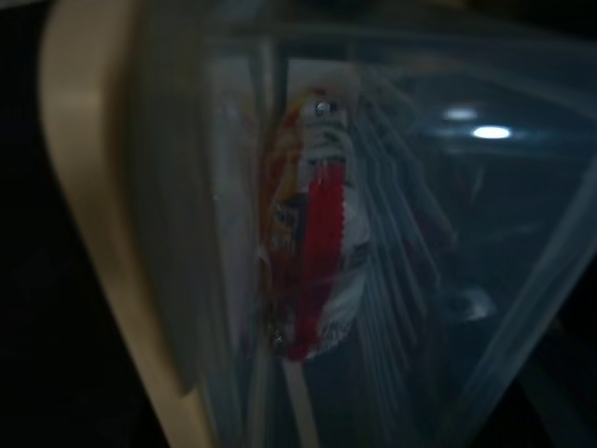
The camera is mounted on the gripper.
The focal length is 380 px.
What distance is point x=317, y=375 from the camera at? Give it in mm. About 167 mm.
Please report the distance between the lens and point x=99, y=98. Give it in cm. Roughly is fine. About 10 cm.
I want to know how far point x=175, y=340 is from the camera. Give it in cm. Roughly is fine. About 13 cm.
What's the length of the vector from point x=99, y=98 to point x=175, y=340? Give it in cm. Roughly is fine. About 8 cm.
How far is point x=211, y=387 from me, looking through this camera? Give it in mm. About 143 mm.
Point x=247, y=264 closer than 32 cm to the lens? Yep.
